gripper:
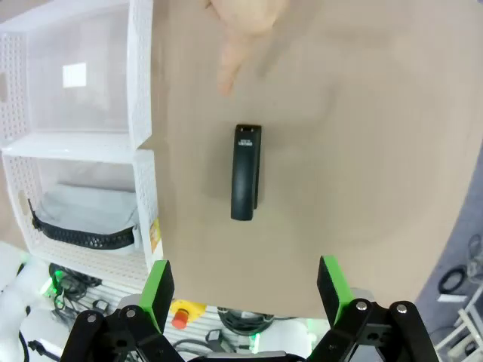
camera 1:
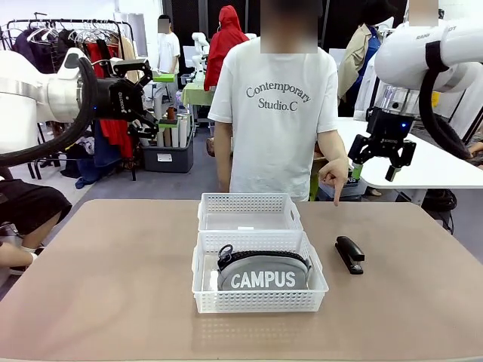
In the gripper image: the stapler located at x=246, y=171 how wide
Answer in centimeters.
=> around 3.3 cm
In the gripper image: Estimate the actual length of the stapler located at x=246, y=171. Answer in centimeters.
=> around 12.1 cm
